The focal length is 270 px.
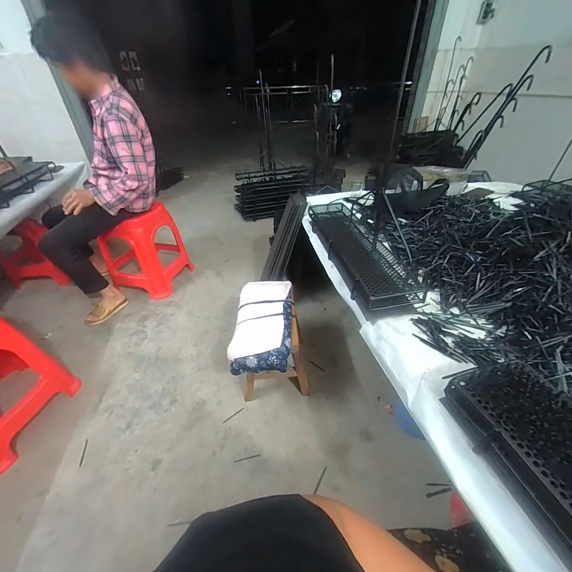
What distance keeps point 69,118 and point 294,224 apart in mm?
2019

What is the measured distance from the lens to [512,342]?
61.2 centimetres

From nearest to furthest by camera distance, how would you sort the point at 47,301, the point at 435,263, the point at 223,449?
the point at 435,263 → the point at 223,449 → the point at 47,301

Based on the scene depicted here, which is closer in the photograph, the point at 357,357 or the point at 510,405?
the point at 510,405

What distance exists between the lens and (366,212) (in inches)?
43.96

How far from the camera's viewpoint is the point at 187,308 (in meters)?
1.49

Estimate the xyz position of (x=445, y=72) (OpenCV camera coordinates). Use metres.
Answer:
(1.222, -1.637, 2.070)

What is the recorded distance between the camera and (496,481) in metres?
0.41

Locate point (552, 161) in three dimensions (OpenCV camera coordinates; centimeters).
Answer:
(153.6, -71.5, 155.5)

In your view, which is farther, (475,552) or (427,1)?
(427,1)

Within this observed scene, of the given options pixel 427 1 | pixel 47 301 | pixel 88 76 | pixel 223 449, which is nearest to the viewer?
pixel 223 449

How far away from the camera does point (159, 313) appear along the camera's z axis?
56.96 inches

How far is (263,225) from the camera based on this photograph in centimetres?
215.5

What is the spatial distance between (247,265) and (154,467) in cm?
114.3

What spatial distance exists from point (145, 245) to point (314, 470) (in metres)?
1.27

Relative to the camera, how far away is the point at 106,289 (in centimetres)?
138.7

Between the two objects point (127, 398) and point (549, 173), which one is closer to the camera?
point (127, 398)

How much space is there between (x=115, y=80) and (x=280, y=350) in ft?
4.13

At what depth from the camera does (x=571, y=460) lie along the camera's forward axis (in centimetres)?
34.7

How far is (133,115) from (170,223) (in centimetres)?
57.2

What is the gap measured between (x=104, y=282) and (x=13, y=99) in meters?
1.58

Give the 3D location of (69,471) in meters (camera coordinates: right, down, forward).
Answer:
(-0.694, 0.596, 0.868)

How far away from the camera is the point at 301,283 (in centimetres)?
159.7
